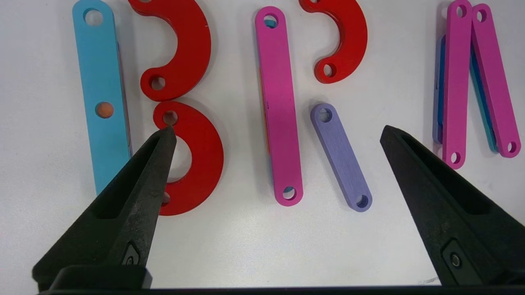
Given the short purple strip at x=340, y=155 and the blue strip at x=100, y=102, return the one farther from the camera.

short purple strip

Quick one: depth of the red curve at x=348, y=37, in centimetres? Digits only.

18.6

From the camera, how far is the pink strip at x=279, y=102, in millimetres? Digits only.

177

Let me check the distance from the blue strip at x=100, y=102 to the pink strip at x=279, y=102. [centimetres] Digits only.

10.7

